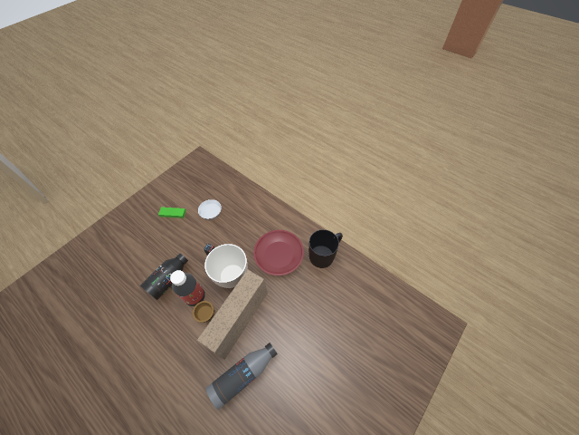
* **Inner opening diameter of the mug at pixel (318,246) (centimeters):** 7
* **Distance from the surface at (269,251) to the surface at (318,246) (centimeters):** 14
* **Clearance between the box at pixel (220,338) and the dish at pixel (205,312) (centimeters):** 3
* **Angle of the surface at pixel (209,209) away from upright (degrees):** 89
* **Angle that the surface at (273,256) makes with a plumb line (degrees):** 90
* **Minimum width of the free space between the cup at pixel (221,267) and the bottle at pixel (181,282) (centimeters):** 3
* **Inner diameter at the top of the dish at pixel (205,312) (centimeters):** 4
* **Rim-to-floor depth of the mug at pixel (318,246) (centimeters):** 8
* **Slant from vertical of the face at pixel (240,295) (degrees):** 90
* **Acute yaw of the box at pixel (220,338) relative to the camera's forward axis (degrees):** 32
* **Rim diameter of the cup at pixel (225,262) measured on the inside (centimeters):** 9
